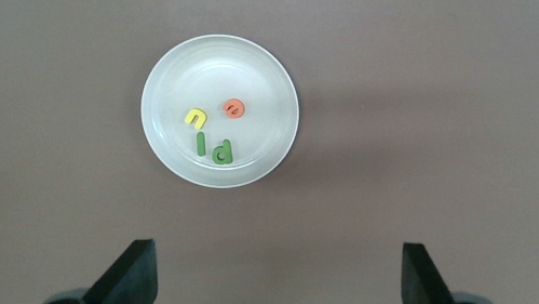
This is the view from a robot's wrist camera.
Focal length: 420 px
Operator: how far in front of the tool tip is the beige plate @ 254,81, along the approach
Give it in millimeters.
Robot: 392
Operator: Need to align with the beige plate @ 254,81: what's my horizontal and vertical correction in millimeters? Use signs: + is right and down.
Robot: [-59, -37]
